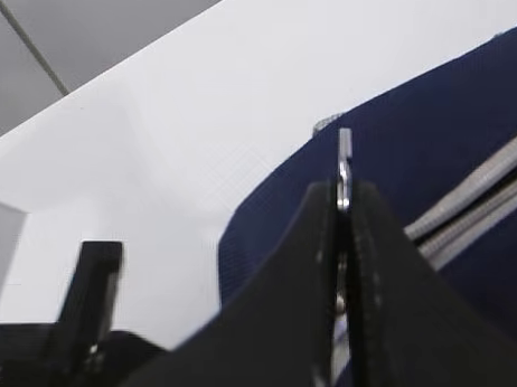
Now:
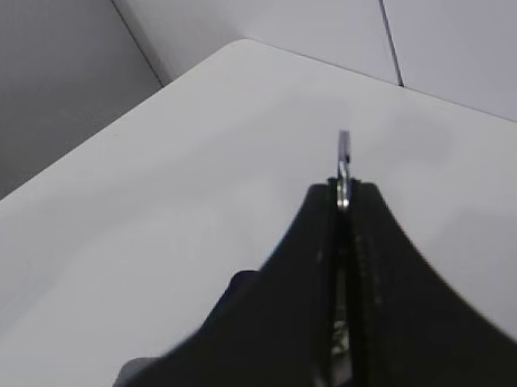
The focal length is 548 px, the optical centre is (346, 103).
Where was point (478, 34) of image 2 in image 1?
out of view
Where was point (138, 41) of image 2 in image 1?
out of view
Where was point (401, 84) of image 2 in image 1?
out of view
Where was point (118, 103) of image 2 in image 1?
[190, 2]
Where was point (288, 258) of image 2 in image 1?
on the gripper
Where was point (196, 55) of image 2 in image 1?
out of view
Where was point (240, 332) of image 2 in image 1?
on the gripper
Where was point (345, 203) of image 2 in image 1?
on the gripper
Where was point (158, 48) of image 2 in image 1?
out of view
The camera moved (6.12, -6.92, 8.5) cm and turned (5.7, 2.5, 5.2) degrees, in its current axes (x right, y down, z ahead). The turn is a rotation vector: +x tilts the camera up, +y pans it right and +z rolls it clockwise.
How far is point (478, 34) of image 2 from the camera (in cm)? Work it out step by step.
Match in image 1: out of view, so can't triangulate
Depth ≈ 47.7 cm
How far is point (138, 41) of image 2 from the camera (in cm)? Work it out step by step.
Match in image 1: out of view, so can't triangulate
Depth ≈ 123.7 cm
